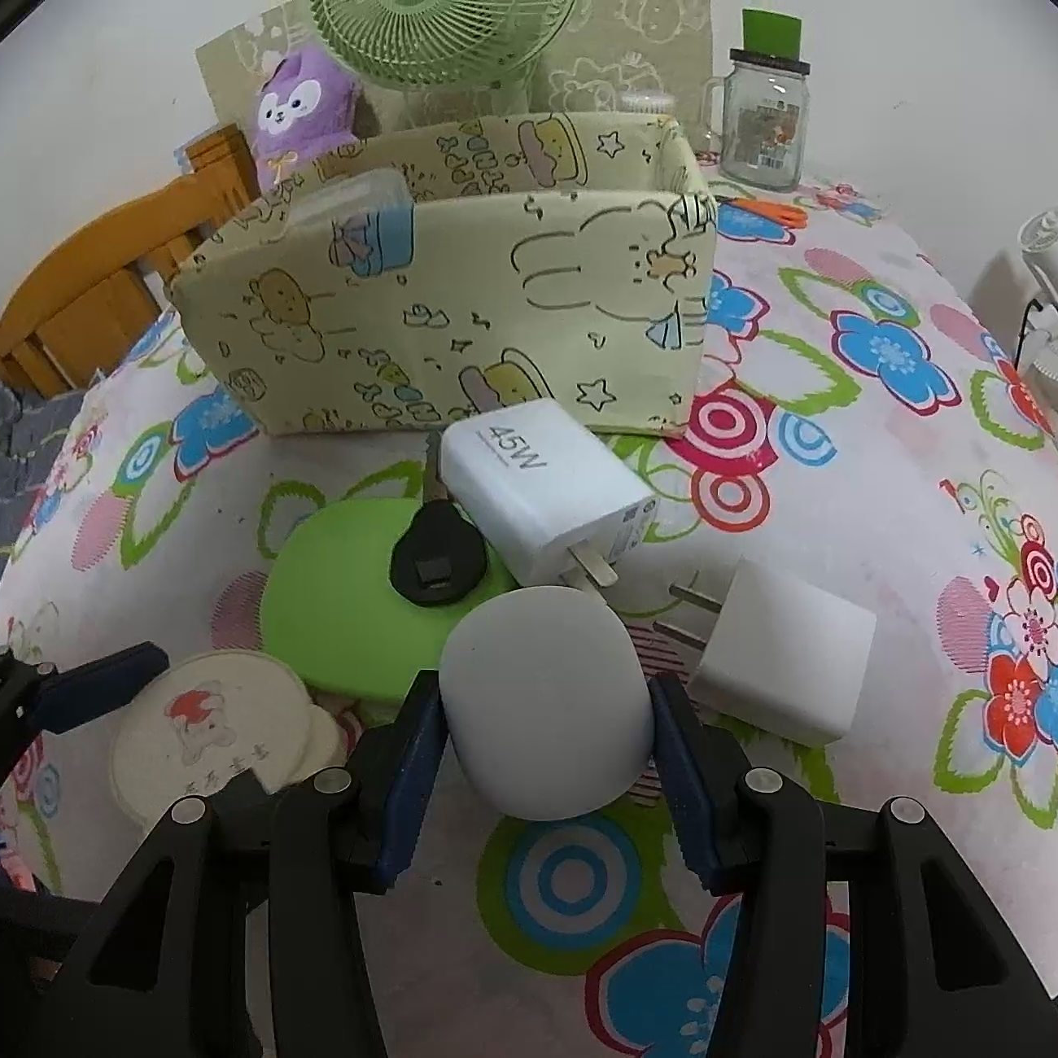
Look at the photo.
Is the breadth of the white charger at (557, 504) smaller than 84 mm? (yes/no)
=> yes
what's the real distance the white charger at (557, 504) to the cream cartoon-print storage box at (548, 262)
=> 69 mm
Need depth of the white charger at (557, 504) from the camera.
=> 137 mm
